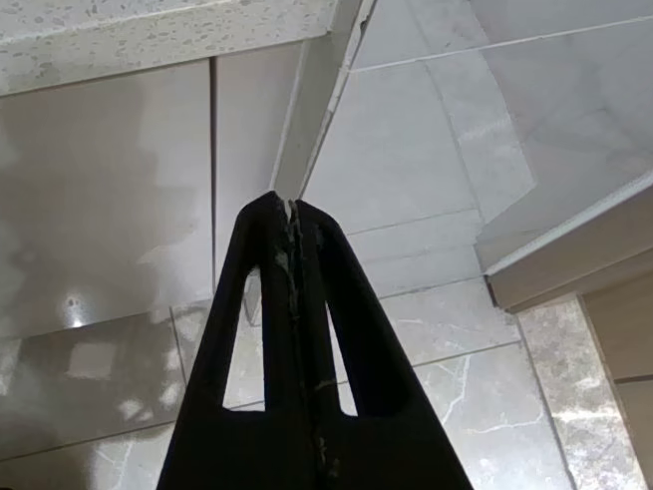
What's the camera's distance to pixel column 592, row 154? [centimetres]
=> About 65.9 cm from the camera.
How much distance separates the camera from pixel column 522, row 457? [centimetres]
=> 111.8 cm or so.
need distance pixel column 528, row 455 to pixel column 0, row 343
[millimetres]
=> roughly 909 mm
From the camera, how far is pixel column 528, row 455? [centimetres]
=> That's 112.1 cm.
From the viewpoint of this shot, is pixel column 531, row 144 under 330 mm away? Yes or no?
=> no
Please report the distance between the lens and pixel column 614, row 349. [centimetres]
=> That's 116.2 cm.
